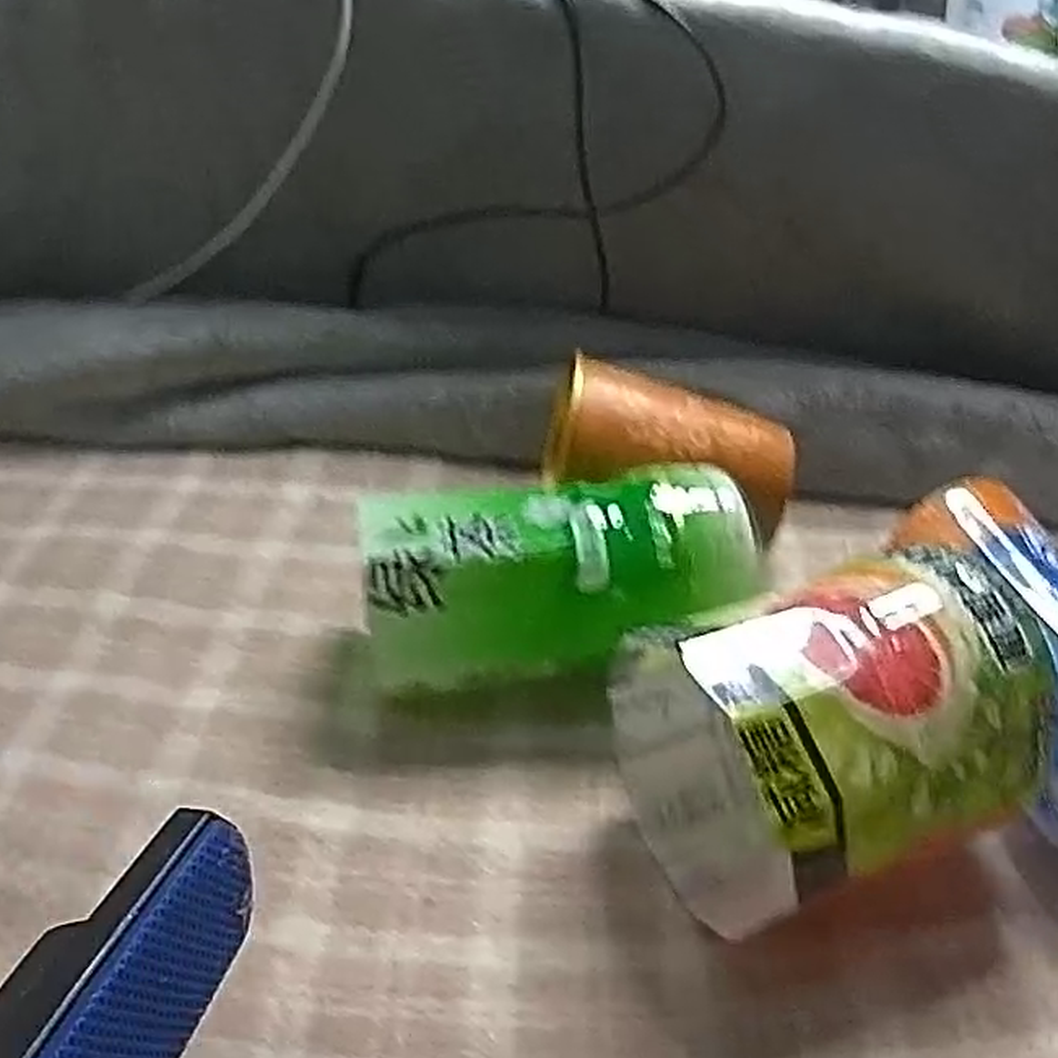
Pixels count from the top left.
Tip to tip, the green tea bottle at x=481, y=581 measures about 111mm.
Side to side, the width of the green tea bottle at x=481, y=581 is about 52mm.
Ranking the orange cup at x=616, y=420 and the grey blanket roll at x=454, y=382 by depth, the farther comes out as the grey blanket roll.
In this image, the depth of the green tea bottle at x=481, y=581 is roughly 267mm.
